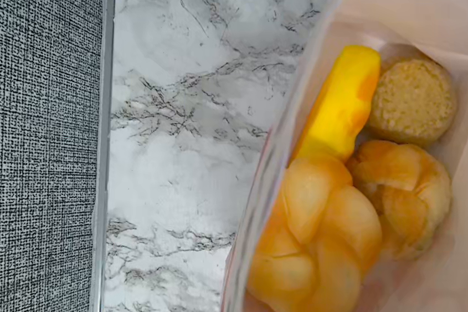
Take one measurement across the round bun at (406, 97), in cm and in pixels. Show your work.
True size ≈ 4.5 cm
Opposite edges: (375, 89), (456, 110)
Size in the image = √((456 - 375)² + (110 - 89)²) = 84 px
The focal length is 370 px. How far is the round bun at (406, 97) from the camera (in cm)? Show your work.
Distance = focal length · true size / size in the image = 370 · 4.5 / 84 = 19.8 cm
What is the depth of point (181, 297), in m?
0.375
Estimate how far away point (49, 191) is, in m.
0.427
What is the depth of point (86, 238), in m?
0.480
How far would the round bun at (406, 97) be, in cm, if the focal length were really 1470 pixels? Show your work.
Distance = focal length · true size / size in the image = 1470 · 4.5 / 84 = 78.8 cm
